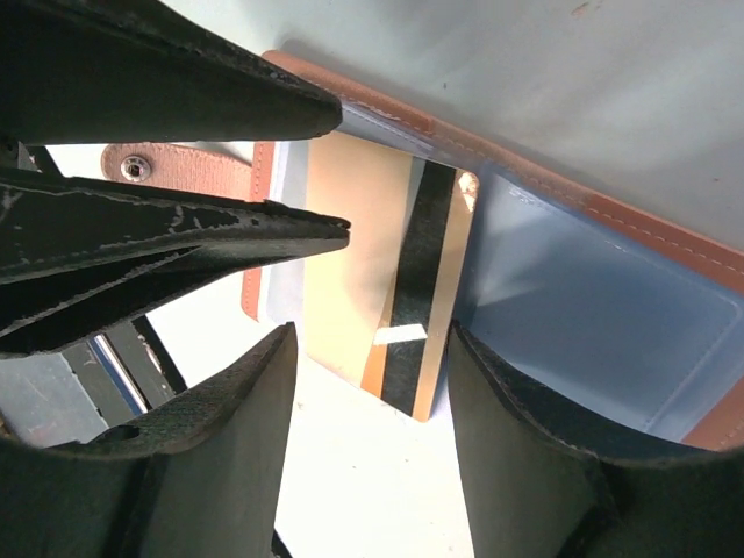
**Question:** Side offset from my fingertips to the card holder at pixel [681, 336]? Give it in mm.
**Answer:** Roughly 75 millimetres to the right.

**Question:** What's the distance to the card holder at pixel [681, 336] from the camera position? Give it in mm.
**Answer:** 120 millimetres.

